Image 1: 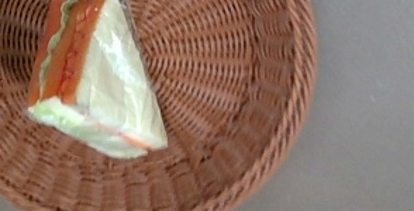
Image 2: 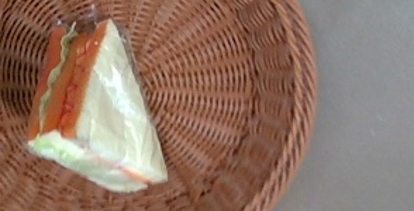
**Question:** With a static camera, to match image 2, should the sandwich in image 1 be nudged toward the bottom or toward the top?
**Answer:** Toward the bottom

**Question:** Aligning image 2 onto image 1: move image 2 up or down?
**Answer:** Up

